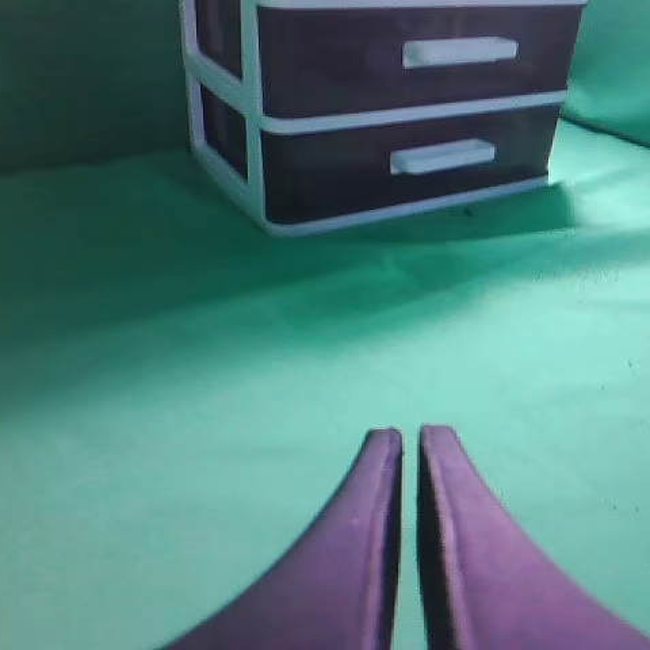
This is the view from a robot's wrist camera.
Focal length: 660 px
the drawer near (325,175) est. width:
7.7cm
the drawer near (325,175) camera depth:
57.3cm
